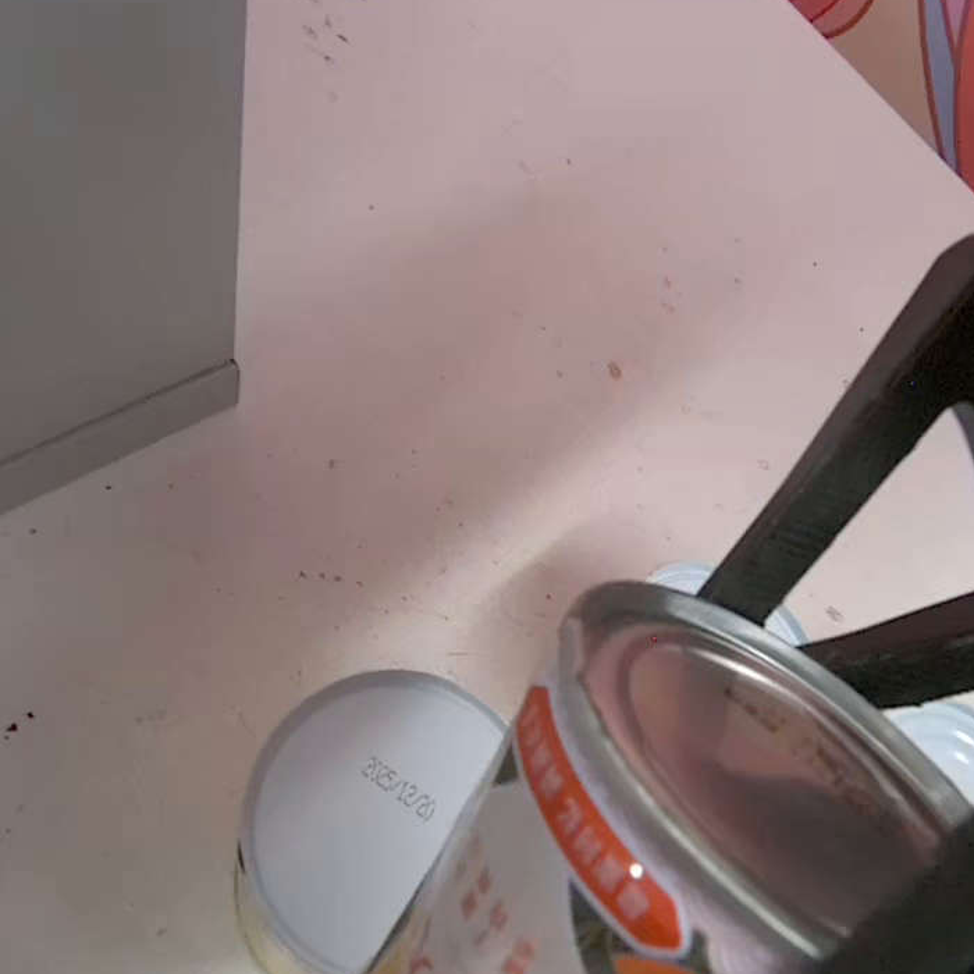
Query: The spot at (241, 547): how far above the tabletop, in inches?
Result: Approximately 0 inches
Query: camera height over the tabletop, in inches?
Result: Approximately 12 inches
